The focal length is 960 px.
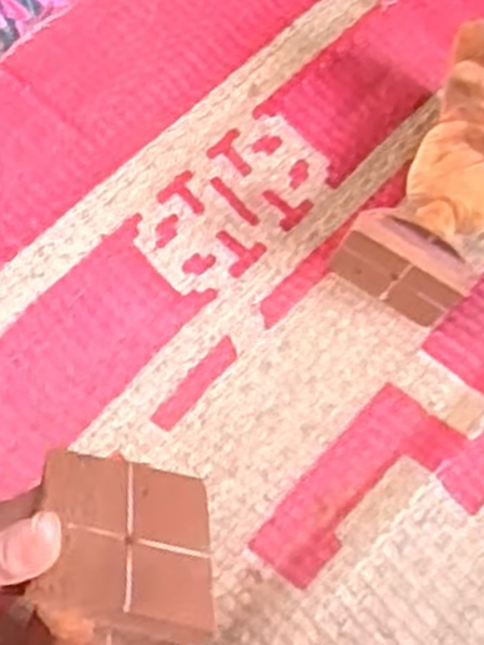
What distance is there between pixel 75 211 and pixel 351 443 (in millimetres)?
232

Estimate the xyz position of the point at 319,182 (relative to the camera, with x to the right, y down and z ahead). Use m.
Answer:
(0.053, -0.096, 0.659)

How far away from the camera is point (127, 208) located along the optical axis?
0.637 metres

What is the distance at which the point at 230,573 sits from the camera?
0.586 m

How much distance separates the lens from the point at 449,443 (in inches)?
24.33

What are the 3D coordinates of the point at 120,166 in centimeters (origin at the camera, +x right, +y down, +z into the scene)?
(-8.3, -10.7, 64.5)

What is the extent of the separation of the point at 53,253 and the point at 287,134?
181 millimetres

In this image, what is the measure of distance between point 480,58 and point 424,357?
194mm

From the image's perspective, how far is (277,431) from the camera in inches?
24.14

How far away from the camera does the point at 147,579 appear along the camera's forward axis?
15.68 inches

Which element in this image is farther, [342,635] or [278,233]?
[278,233]

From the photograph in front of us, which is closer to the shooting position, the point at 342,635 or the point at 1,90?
the point at 342,635

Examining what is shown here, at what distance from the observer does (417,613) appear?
59.3 centimetres

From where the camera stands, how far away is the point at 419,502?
0.604m

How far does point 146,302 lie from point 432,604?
9.80 inches

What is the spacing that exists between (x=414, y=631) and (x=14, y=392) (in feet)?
0.908

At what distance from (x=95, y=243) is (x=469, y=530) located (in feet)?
0.960

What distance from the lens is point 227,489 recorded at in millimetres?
598

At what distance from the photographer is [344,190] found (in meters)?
0.662

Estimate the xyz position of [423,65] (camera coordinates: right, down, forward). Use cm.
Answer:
(12.9, -18.4, 68.7)
